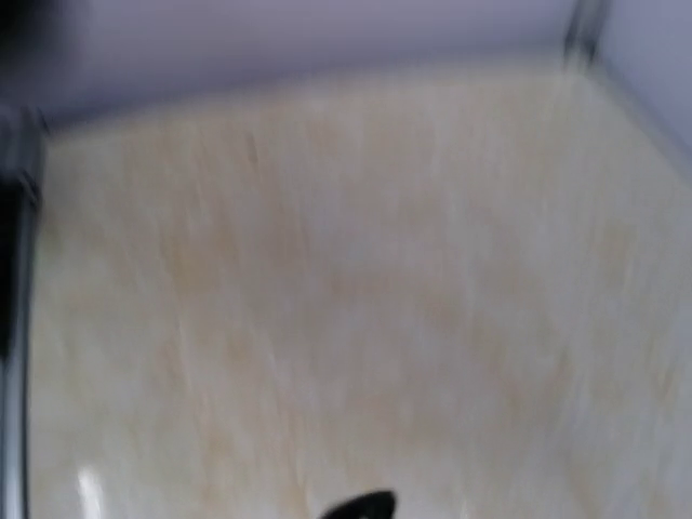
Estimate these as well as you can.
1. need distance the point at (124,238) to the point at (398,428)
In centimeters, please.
28.8
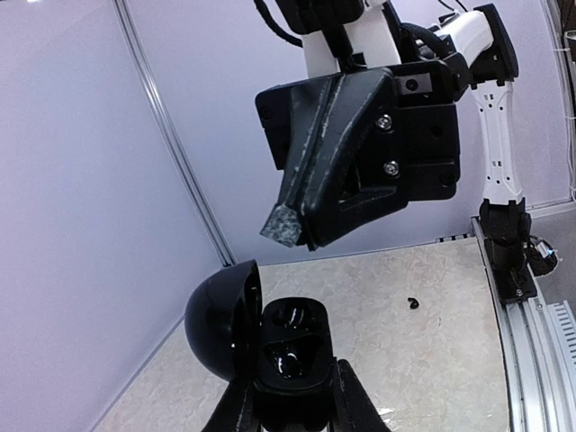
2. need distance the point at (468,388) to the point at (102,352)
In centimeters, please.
69.8
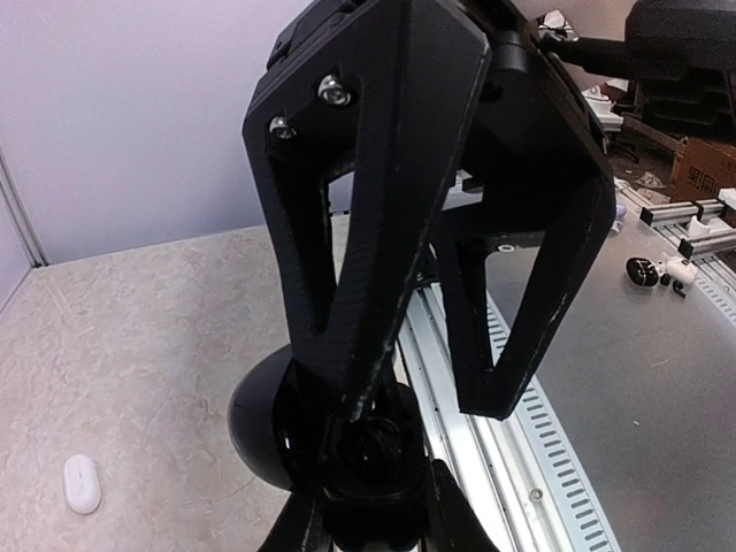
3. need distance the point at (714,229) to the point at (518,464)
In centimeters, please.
62.3
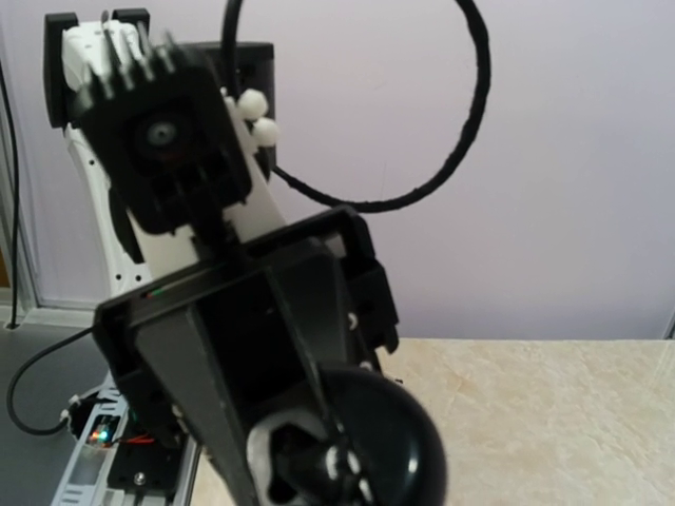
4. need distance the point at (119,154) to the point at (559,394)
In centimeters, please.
65.3
